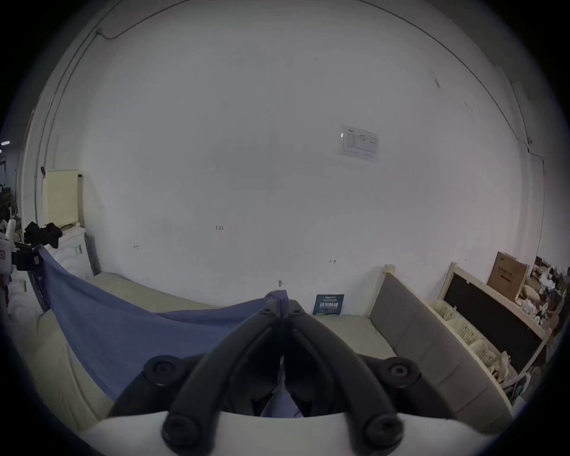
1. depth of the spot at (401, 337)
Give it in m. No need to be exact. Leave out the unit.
0.54
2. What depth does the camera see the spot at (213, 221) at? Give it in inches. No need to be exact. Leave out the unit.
32
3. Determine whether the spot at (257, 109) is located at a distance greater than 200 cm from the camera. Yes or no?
No
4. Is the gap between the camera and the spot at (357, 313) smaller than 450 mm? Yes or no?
No
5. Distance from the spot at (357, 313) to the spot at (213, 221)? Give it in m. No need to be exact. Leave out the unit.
1.06
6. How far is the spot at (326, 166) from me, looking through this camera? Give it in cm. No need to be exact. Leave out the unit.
77
